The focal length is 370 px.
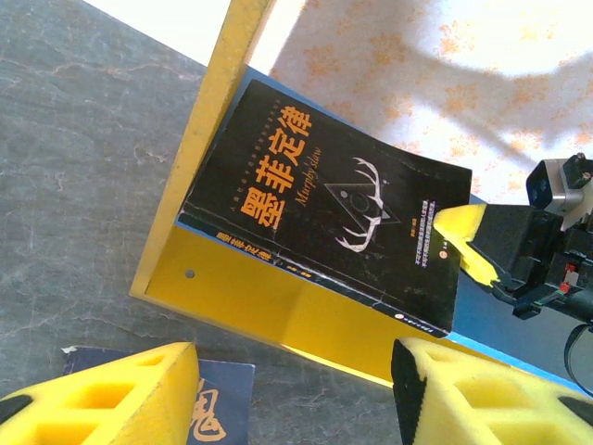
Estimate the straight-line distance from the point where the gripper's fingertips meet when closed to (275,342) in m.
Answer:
0.28

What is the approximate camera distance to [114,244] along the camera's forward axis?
348 millimetres

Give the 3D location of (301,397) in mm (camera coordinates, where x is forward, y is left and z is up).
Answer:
(354, -9, -170)

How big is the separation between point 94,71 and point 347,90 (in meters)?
0.36

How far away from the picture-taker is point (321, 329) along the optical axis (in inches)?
15.44

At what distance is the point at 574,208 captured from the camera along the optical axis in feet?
0.95

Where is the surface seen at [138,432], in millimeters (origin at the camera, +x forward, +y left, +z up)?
(62, 26, -36)

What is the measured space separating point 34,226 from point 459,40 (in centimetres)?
55.3

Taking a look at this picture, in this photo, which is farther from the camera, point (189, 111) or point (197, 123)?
point (189, 111)

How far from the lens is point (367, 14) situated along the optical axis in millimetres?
485

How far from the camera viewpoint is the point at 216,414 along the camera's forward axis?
0.968 feet

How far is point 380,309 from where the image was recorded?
0.26 m

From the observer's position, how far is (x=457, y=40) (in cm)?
49.7

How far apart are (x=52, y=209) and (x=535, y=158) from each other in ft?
2.34

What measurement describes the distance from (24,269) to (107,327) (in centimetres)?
8.3

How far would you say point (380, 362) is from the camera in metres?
0.41

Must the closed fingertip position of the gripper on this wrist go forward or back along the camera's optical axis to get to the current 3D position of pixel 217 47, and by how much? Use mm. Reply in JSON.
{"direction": "forward", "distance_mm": 51}

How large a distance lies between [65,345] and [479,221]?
13.27 inches

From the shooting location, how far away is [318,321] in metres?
0.40

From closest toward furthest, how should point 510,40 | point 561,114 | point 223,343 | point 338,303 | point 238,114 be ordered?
point 238,114 < point 223,343 < point 338,303 < point 510,40 < point 561,114

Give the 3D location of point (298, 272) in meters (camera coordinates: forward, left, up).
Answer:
(0.243, -0.005, -0.032)

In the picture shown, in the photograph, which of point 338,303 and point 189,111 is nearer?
point 338,303

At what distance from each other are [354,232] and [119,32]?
46.8cm

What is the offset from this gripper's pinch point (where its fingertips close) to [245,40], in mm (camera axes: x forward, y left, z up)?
(47, 19, 106)

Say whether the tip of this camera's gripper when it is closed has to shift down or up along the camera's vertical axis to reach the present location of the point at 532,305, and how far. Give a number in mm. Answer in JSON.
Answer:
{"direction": "down", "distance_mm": 28}

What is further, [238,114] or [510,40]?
[510,40]

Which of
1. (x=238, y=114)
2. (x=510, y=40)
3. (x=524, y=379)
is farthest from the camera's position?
(x=510, y=40)
